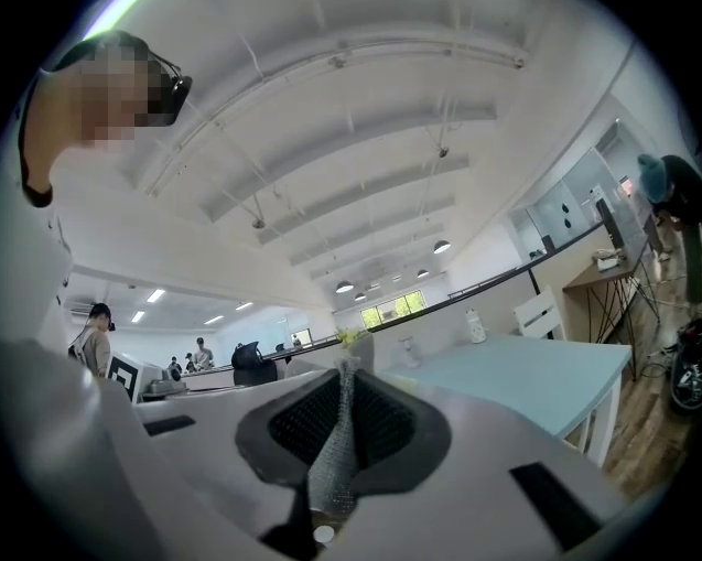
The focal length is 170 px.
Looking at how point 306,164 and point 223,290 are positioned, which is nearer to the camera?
point 306,164

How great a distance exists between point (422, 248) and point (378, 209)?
272.9cm

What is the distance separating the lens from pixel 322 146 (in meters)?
2.195

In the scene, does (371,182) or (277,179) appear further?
(371,182)

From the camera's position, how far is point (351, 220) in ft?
14.582

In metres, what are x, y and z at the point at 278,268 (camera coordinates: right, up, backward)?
(-2.072, 0.352, -4.515)

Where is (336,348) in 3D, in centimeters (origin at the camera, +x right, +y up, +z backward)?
(-8.9, -42.6, -98.9)

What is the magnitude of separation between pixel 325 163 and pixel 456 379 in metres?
3.332

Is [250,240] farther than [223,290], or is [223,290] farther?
[250,240]

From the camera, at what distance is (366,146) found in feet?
8.091

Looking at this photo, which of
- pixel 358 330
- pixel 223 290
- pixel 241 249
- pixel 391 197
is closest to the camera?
pixel 358 330

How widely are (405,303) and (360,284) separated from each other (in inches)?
72.26

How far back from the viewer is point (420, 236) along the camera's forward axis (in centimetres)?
573.7

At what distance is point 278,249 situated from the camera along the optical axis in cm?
439.1

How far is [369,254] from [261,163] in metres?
4.595

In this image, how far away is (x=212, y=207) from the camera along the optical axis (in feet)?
7.740

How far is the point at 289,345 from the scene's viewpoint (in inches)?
194.22

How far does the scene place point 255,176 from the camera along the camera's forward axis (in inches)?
89.27

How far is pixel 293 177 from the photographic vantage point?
8.671 ft

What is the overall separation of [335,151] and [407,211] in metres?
3.239

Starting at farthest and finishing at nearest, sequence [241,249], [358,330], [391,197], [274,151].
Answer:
[391,197] > [241,249] > [274,151] > [358,330]

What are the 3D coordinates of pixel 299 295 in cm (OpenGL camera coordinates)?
(-163.1, -48.4, -508.9)

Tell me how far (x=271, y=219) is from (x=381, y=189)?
8.348 feet
